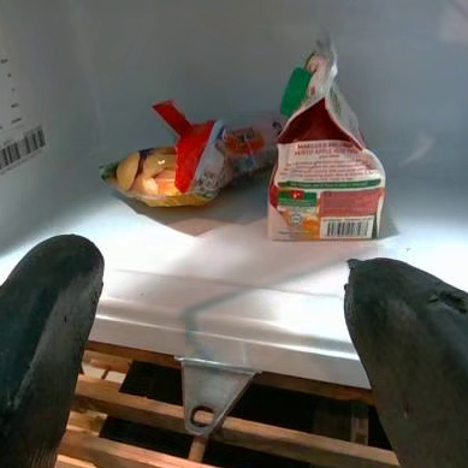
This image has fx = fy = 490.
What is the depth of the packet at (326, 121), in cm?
29.7
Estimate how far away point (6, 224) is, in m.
0.348
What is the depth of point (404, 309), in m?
0.079
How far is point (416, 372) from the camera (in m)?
0.075
